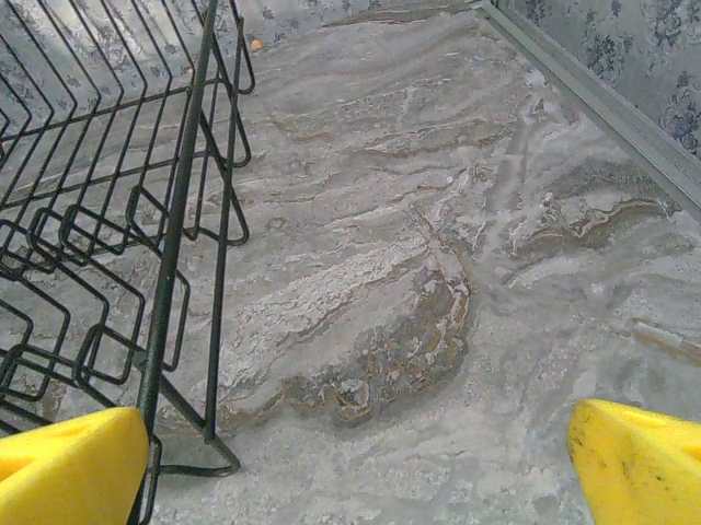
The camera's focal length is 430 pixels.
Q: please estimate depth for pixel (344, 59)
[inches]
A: Estimated at 16 inches.
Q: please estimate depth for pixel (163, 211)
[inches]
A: Estimated at 13 inches.
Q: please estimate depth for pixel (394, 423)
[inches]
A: Estimated at 8 inches.
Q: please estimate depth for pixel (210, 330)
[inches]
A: Estimated at 10 inches.
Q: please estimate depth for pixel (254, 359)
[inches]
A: Estimated at 10 inches.
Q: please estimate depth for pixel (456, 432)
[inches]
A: Estimated at 8 inches.
